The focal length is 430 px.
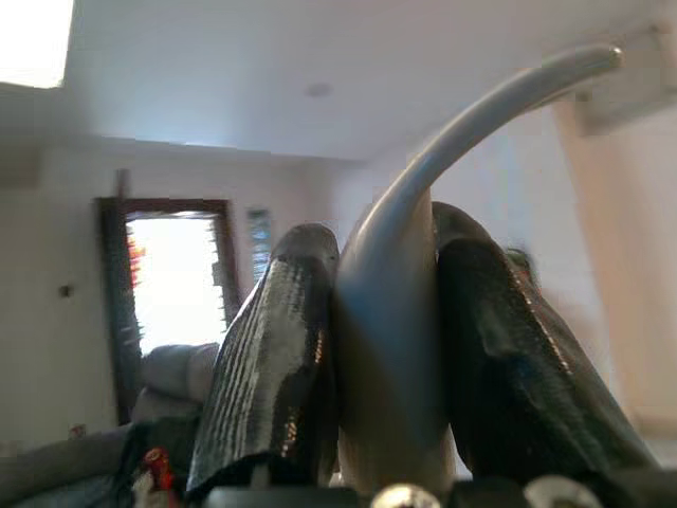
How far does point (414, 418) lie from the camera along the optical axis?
70mm

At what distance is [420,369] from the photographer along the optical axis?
0.07 m

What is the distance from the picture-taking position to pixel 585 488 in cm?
7.1

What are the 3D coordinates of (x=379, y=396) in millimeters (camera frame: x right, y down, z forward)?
(7, 24, 70)

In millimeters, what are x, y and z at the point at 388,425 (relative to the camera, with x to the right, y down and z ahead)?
(9, 29, 71)

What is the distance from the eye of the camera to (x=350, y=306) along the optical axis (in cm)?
6.8

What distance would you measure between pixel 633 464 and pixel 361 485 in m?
0.05

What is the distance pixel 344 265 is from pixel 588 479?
0.06 m

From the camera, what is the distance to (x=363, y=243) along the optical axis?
67 mm

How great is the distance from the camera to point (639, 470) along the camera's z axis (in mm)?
70

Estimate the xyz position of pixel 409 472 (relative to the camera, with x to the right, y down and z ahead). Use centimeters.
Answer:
(1.3, 3.8, 7.3)

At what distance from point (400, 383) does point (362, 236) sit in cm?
2.4

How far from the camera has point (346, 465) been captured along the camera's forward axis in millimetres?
77

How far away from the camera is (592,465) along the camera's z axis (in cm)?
7.2

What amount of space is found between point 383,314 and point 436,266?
0.01 meters

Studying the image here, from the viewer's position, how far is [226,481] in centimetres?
7.6
